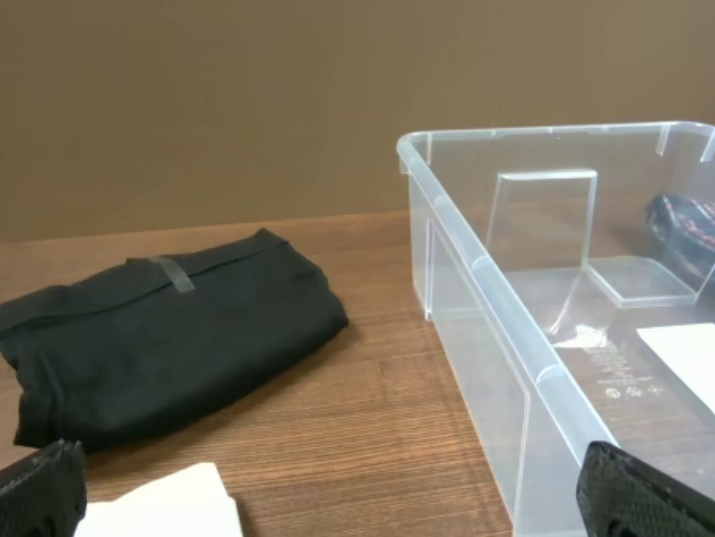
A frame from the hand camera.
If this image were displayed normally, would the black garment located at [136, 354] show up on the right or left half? Left
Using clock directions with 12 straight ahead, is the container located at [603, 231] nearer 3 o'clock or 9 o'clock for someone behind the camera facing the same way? 3 o'clock
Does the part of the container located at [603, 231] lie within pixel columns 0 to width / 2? No
